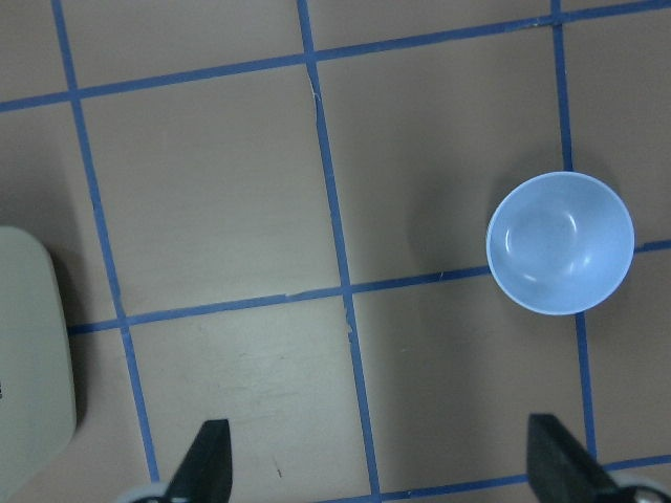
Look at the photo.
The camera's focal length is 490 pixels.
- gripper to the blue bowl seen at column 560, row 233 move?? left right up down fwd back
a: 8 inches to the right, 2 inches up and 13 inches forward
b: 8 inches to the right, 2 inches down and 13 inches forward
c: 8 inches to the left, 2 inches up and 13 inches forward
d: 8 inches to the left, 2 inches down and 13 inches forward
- a: 8 inches to the right, 2 inches up and 13 inches forward
